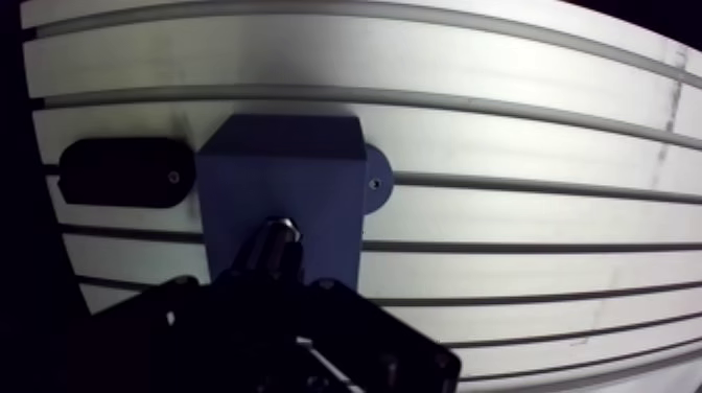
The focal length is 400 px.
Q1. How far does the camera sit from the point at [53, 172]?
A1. 23.9 cm

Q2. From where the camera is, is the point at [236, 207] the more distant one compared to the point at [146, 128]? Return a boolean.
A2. False

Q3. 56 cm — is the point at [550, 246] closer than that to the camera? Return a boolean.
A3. True

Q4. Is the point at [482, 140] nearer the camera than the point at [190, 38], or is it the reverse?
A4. The point at [190, 38]

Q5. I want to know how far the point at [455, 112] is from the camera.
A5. 22.6 cm

